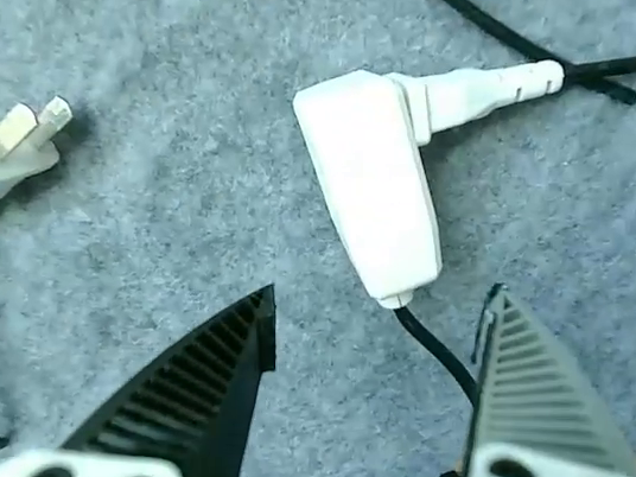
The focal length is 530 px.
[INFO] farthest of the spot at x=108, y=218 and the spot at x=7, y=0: spot at x=108, y=218
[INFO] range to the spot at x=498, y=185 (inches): 5.7
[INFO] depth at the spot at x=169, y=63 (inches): 5.2
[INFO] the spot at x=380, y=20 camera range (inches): 5.0
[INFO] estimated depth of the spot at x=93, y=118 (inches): 5.4
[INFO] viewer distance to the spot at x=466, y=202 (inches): 5.8
